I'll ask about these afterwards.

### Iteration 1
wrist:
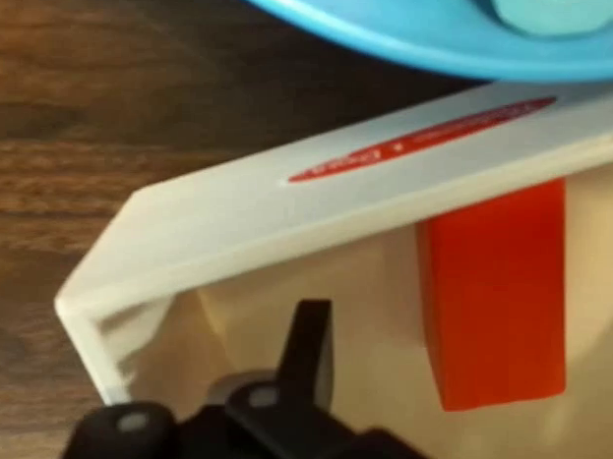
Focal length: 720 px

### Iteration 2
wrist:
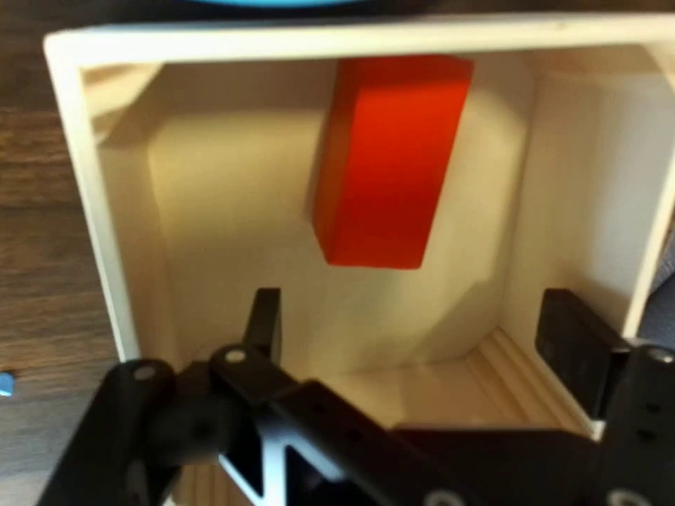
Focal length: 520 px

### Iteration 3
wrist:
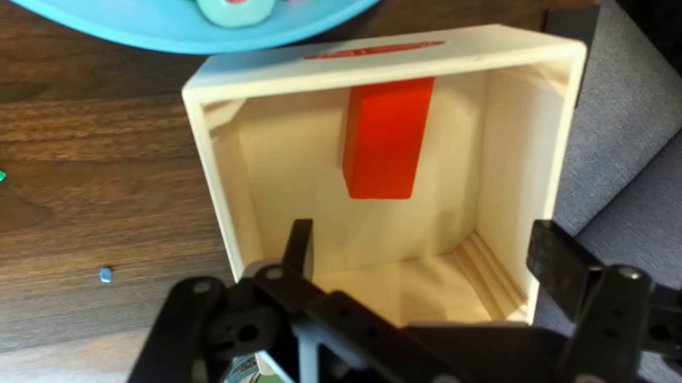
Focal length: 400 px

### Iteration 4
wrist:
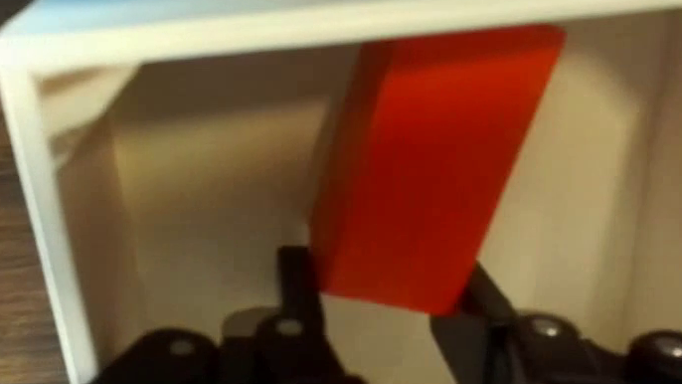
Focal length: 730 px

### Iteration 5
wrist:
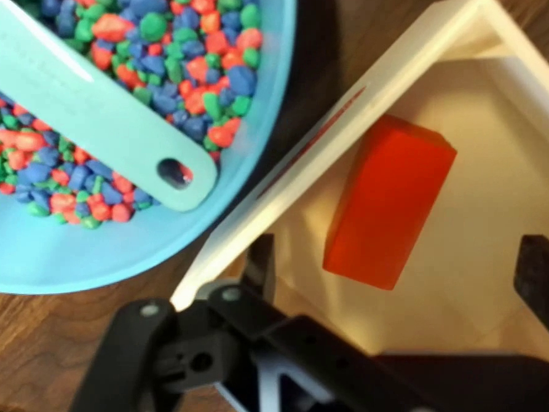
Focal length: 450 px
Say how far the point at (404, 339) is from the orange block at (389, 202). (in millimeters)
92
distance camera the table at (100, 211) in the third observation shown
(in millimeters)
203
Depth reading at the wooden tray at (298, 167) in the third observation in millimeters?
199
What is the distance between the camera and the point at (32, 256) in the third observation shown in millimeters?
209
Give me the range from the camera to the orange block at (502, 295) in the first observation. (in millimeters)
152
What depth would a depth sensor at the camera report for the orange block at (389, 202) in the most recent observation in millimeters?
156
